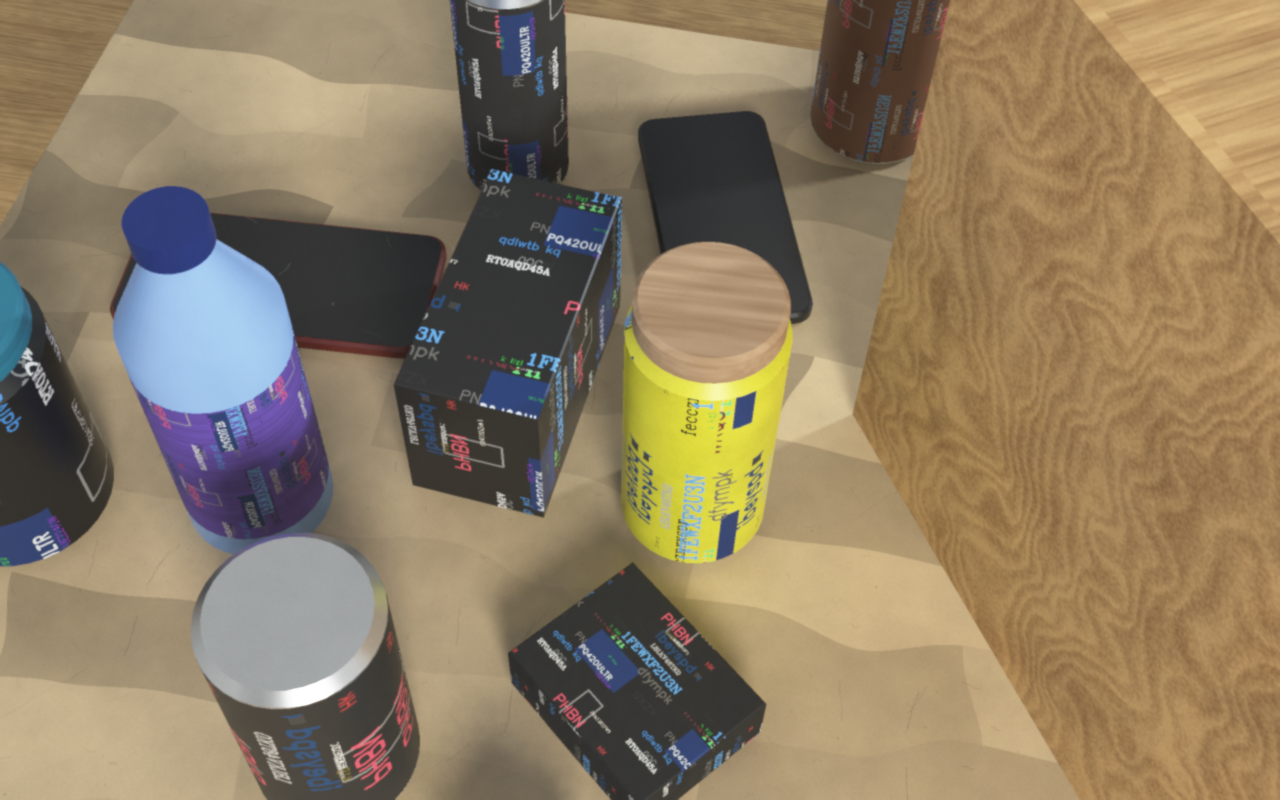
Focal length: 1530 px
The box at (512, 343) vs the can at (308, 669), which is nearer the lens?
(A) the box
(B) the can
B
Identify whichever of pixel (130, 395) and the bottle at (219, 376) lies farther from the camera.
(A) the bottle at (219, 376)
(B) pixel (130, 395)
B
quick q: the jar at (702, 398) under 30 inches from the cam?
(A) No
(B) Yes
B
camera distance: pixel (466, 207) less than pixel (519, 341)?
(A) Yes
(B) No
B
